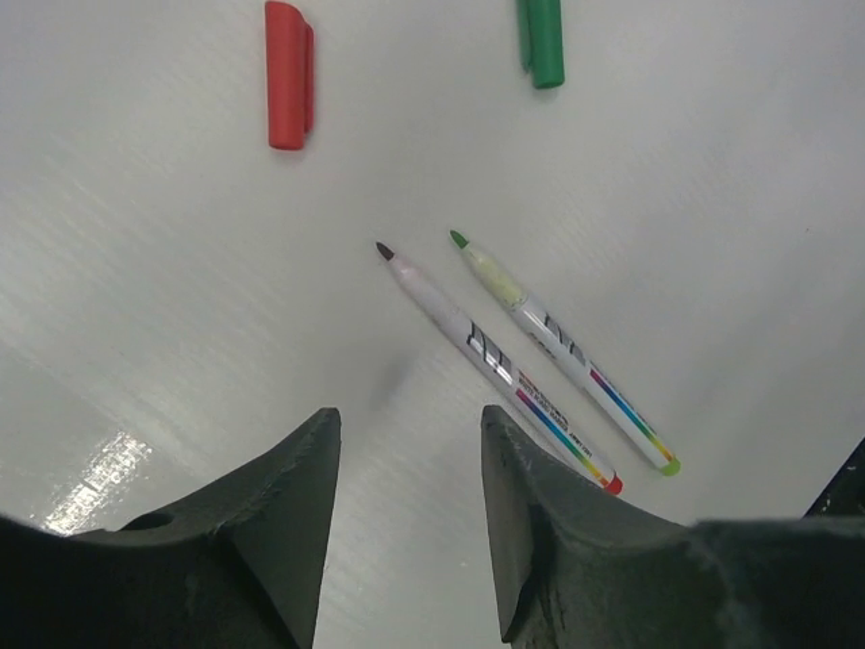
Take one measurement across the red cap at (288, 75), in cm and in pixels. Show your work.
True span ≈ 1.4 cm
Edges: (268, 75), (312, 75)
Span in pixels = 312 - 268 = 44 px
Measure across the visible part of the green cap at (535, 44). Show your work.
True span ≈ 1.5 cm
Edges: (520, 45), (561, 43)
Span in pixels = √((561 - 520)² + (45 - 43)²) = 41 px
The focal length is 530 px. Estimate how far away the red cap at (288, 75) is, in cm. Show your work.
Distance from the camera = focal length × true span / span in pixels = 530 × 1.4 / 44 = 16.9 cm
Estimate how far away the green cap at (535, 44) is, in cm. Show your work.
Distance from the camera = focal length × true span / span in pixels = 530 × 1.5 / 41 = 19.4 cm
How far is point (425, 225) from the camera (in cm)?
18.4
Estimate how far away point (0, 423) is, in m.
0.16
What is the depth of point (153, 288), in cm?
16.3
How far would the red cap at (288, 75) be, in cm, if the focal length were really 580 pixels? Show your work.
Distance from the camera = focal length × true span / span in pixels = 580 × 1.4 / 44 = 18.5 cm
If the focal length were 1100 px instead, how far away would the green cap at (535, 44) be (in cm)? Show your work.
Distance from the camera = focal length × true span / span in pixels = 1100 × 1.5 / 41 = 40.2 cm
